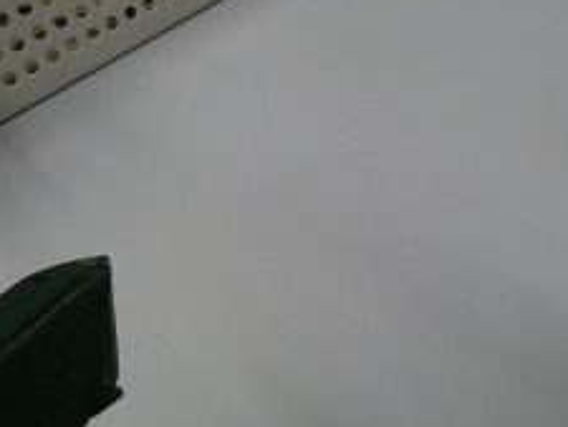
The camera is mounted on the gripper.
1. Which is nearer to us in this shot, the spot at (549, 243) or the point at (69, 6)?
the spot at (549, 243)
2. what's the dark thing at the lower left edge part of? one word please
gripper
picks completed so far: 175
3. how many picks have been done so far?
175 picks
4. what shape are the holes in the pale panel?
round
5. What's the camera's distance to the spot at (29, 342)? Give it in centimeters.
6.8 cm
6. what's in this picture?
a plain light grey surface with part of a pale panel full of round holes in the top left corner and a dark gripper finger at the lower left.
